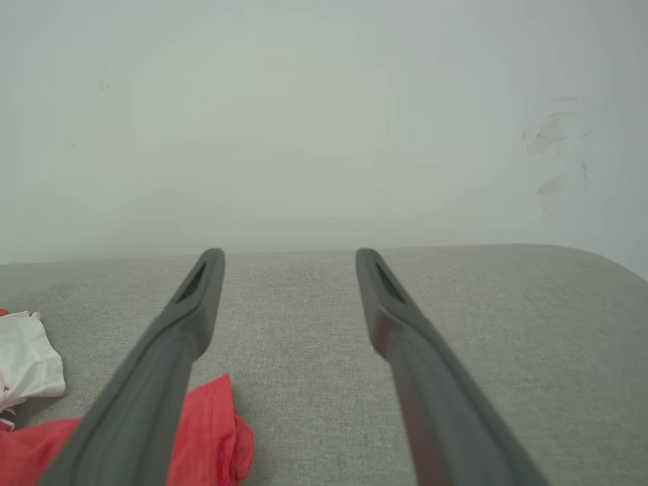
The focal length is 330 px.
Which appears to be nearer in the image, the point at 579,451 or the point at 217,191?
the point at 579,451

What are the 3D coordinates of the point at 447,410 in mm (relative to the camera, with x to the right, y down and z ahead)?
(23, 31, 63)

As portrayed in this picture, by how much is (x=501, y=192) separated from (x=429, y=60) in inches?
10.10

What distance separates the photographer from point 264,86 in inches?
20.87

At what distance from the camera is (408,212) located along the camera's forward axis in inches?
24.47

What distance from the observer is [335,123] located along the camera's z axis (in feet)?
1.824

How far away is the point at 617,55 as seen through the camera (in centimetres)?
51.4

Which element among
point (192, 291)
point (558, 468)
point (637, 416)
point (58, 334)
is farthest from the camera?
point (58, 334)

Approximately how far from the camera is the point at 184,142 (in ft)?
1.859

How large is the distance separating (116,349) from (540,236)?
694mm

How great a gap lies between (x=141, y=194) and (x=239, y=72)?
302 millimetres

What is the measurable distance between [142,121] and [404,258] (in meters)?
0.504

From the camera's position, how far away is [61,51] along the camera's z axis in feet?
1.639

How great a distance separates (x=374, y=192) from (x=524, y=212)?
0.267 meters

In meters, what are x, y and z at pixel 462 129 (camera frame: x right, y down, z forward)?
(0.226, -0.186, 0.561)

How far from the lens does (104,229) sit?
64.2cm

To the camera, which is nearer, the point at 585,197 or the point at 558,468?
the point at 558,468

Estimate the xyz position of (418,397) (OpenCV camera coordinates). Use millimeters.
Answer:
(18, 30, 67)

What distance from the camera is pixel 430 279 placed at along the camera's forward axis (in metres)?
0.379

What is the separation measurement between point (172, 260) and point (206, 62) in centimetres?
32.9

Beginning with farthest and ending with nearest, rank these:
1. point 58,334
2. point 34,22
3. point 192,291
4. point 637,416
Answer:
point 34,22, point 58,334, point 637,416, point 192,291

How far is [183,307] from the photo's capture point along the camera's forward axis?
0.262 ft
